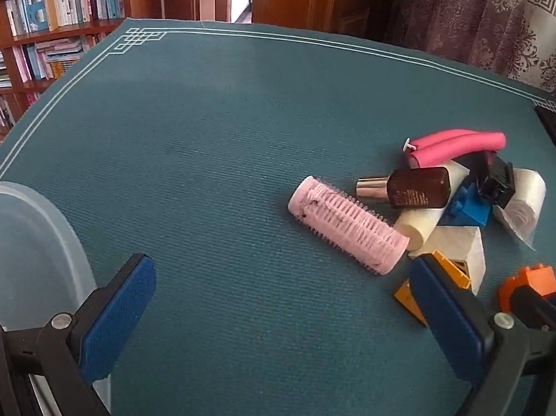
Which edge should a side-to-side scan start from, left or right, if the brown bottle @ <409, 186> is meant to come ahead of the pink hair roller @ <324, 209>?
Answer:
right
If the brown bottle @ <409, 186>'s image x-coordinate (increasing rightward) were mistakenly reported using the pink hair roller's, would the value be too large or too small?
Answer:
too small
